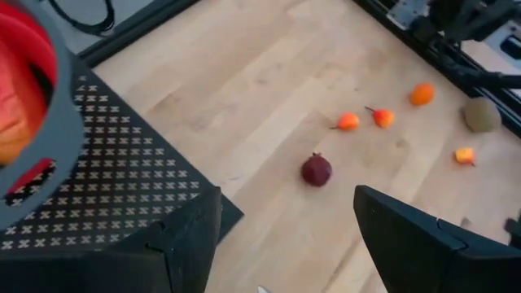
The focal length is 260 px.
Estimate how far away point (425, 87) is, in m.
0.504
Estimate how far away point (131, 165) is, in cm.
24.9
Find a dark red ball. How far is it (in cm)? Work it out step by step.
Location: (317, 169)
Edge pixels: (306, 181), (327, 160)
Apparent size = sqrt((327 - 306)^2 + (181 - 160)^2) = 30 px
Actual size: about 4.5 cm
Depth = focal length * actual size / apparent size = 260 * 4.5 / 30 = 39.0 cm
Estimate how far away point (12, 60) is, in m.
0.210
